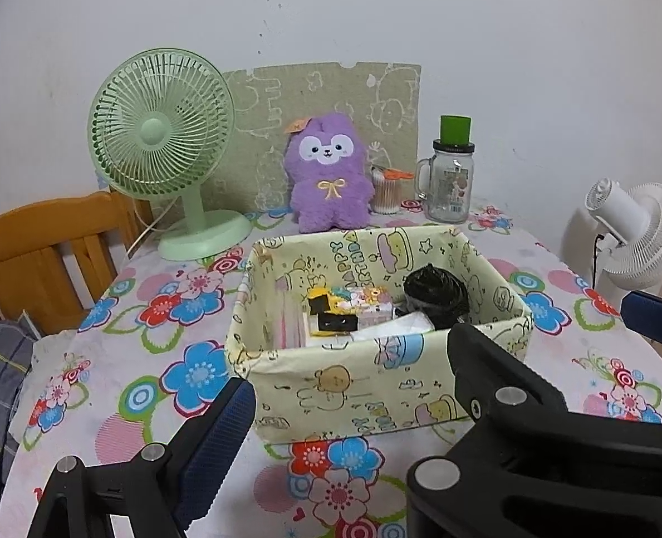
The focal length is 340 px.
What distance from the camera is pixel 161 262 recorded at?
1.705 feet

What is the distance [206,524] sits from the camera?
0.574ft

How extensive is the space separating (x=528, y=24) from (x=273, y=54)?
0.535m

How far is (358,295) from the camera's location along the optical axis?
30.6cm

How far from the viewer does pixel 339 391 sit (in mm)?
197

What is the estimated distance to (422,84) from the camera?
582 millimetres

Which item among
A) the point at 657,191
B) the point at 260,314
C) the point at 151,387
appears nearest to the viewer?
the point at 260,314

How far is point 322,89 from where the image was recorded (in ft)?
1.905

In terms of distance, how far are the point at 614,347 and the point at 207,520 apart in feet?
1.377

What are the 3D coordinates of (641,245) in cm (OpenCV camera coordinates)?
(68.7, -6.6, 53.3)

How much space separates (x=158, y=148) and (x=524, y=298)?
50.2 centimetres

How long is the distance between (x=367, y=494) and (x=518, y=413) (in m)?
0.184

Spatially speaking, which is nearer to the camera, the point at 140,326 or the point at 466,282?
the point at 466,282

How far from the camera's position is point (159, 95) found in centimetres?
35.9

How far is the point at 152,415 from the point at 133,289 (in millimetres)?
253

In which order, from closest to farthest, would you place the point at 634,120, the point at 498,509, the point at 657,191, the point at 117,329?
the point at 498,509
the point at 117,329
the point at 657,191
the point at 634,120

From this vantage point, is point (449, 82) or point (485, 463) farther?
point (449, 82)

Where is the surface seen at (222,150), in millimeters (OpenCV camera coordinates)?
(-156, -166, 448)

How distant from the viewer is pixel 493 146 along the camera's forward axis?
25.51 inches

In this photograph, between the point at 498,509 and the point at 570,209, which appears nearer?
the point at 498,509

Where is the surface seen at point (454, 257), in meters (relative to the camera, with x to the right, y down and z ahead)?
(0.116, -0.011, 0.310)

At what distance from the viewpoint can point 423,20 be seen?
51.4 cm

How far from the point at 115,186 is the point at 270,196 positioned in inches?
12.61
